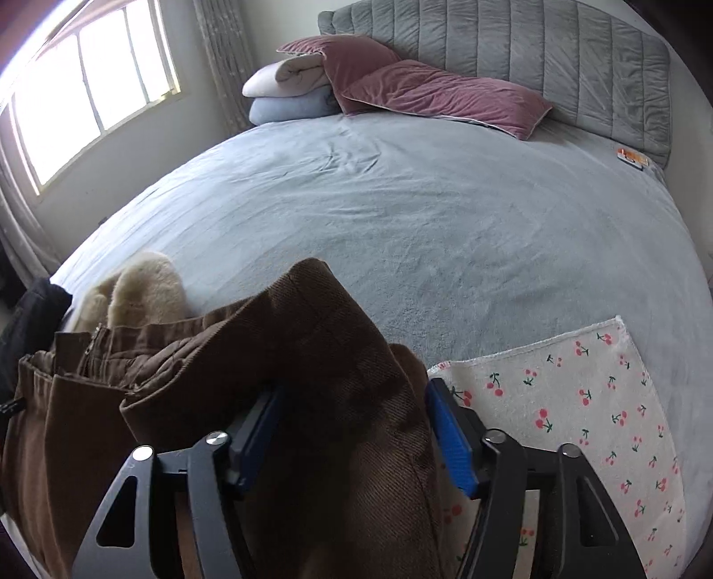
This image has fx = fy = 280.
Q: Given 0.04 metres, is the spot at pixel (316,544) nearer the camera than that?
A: No.
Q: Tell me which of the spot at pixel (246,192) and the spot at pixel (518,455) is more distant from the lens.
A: The spot at pixel (246,192).
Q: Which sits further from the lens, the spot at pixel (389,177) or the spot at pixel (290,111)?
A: The spot at pixel (290,111).
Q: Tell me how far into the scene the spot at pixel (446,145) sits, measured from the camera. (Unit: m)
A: Approximately 0.466 metres.
